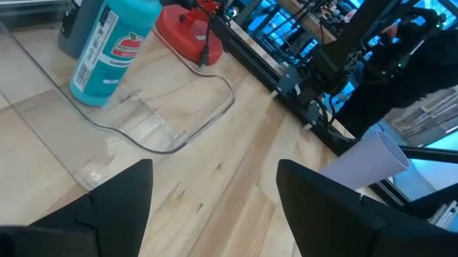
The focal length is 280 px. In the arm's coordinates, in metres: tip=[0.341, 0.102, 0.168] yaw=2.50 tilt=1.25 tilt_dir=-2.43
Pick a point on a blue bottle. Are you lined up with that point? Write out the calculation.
Blue bottle: at (130, 9)
Going straight down, the gripper lands: below the picture
Error right in the picture ≈ -0.055 m
Error up in the picture ≈ 0.174 m
Picture right, in the arm's axes = (cos(yaw), sin(yaw)) = (cos(2.50), sin(2.50)) = (-0.801, 0.598)
Picture up, in the arm's axes = (-sin(yaw), cos(yaw)) = (-0.598, -0.801)
Move = error right × picture right + error up × picture up = -0.055 × (-0.801, 0.598) + 0.174 × (-0.598, -0.801) = (-0.060, -0.172) m
New position = tip + move = (0.341, 0.102) + (-0.060, -0.172) = (0.281, -0.070) m
Distance to move = √((-0.060)² + (-0.172)²) = 0.182 m
Lined up (within 0.02 m)? 0.182 ≥ 0.02, so no
